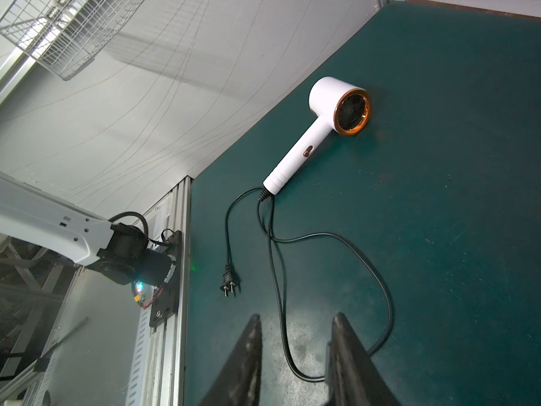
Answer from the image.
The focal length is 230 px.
Nearer to camera: the point at (440, 229), or the point at (271, 106)? -> That's the point at (440, 229).
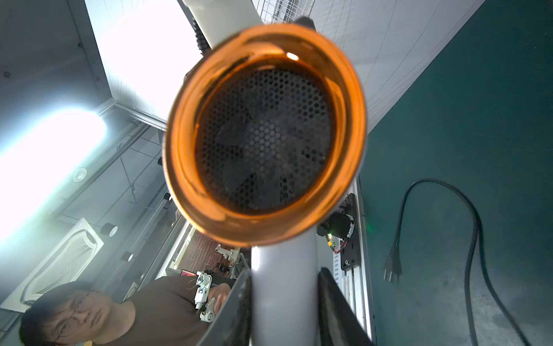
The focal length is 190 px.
Nearer to camera: the point at (400, 175), or the point at (336, 250)? -> That's the point at (400, 175).
